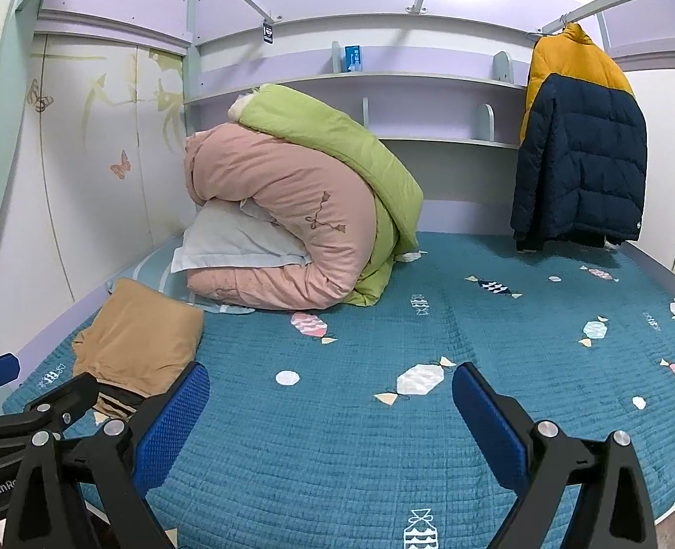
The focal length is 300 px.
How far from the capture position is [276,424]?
0.42 metres

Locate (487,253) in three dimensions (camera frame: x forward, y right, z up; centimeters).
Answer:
(100.4, 54.1, 7.9)

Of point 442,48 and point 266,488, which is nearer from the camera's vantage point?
point 266,488

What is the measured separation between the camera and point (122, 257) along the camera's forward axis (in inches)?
31.42

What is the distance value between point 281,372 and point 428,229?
903mm

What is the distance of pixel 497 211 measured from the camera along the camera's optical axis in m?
1.12

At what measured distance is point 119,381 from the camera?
0.39 m

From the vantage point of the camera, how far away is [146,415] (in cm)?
7.2

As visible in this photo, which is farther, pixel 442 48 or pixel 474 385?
pixel 442 48

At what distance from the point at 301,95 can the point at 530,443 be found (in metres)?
0.91

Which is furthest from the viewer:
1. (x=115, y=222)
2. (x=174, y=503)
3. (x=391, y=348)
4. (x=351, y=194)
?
(x=115, y=222)

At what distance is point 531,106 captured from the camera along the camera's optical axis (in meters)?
0.69

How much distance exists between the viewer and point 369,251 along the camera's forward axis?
2.320 feet

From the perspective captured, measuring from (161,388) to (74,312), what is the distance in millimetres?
463

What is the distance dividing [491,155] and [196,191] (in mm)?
1067

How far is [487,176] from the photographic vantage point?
1075mm

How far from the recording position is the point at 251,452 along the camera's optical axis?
37.1 cm

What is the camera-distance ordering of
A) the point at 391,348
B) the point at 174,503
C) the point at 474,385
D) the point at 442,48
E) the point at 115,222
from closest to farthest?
the point at 474,385, the point at 174,503, the point at 391,348, the point at 115,222, the point at 442,48

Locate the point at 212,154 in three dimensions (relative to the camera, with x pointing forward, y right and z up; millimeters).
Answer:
(663, -303, 295)

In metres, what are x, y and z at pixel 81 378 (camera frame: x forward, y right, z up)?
(0.104, -0.126, -0.051)

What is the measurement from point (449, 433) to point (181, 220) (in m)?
1.19

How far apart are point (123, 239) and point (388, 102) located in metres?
1.05

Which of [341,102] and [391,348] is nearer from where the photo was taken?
[391,348]
